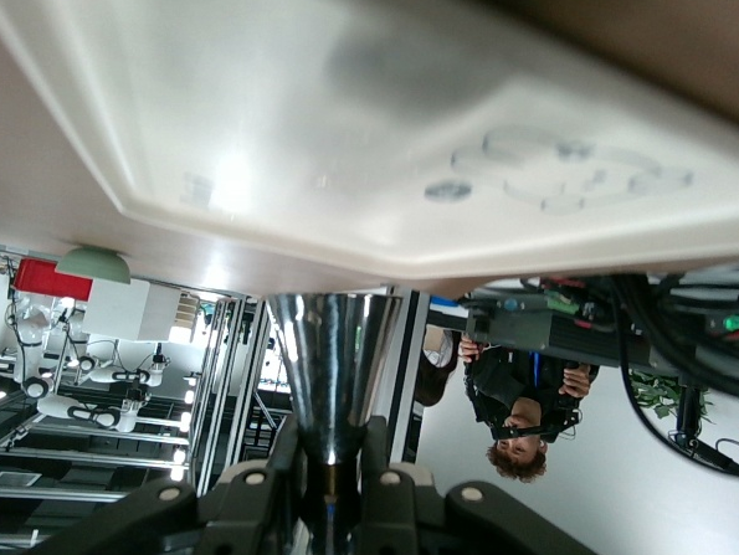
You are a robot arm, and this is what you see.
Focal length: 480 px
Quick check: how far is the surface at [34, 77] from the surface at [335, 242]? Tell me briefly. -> 246 mm
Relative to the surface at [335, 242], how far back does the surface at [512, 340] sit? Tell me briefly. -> Roughly 152 mm farther from the camera.
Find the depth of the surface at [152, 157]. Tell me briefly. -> Around 226 mm.
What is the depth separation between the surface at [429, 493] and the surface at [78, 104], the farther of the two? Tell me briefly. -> Estimated 42 mm.
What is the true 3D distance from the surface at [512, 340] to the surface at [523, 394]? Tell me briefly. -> About 1516 mm apart.
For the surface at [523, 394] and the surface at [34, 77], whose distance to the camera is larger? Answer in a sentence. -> That's the surface at [523, 394].
